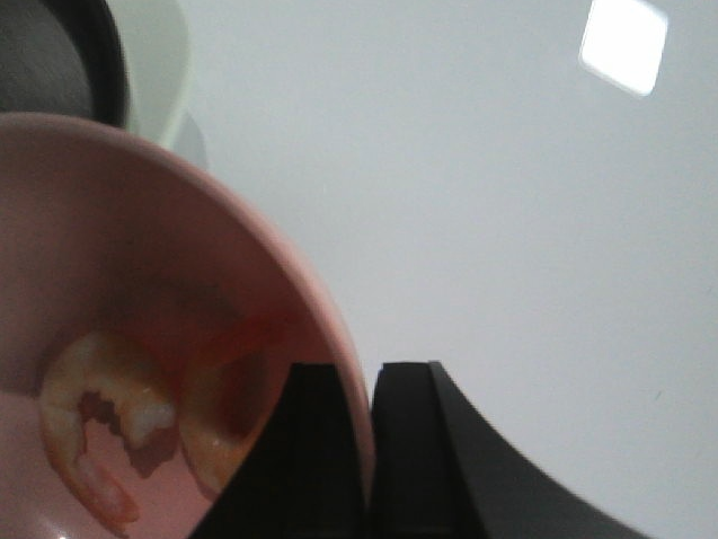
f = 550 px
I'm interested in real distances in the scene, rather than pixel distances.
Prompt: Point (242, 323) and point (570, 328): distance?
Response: 11.1 inches.

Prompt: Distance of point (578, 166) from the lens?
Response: 15.8 inches.

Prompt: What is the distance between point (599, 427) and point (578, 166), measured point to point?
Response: 7.1 inches.

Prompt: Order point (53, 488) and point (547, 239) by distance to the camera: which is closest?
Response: Point (53, 488).

